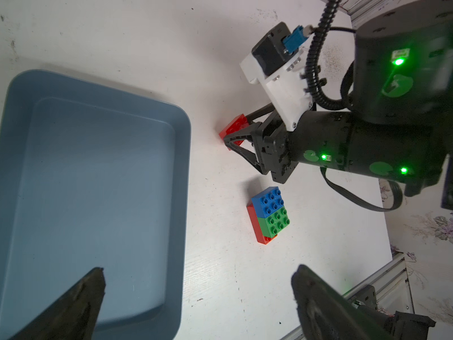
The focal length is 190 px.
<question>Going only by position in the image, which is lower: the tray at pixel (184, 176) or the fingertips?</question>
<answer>the fingertips</answer>
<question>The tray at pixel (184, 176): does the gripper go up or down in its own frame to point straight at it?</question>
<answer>down</answer>
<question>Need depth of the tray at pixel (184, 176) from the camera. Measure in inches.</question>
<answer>10.0</answer>
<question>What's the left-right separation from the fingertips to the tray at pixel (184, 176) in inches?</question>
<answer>left by 0.8</answer>
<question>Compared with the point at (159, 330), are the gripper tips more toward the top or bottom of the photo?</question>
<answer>top</answer>
